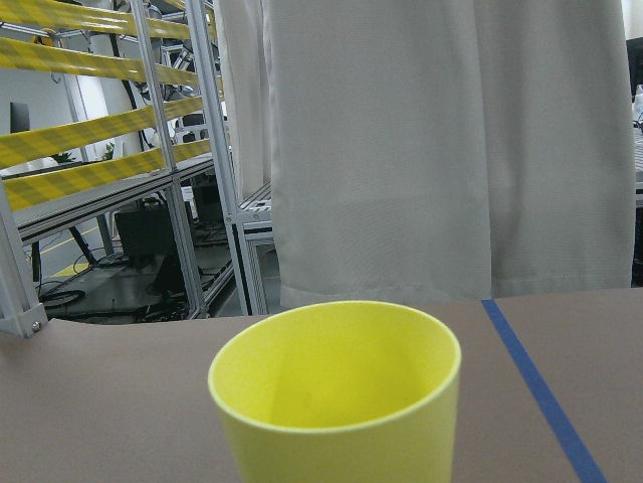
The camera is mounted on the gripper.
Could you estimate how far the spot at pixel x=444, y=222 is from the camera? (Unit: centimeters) 89.4
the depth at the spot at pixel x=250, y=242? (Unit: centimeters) 98.0
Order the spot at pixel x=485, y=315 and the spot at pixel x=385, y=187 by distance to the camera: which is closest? spot at pixel x=485, y=315
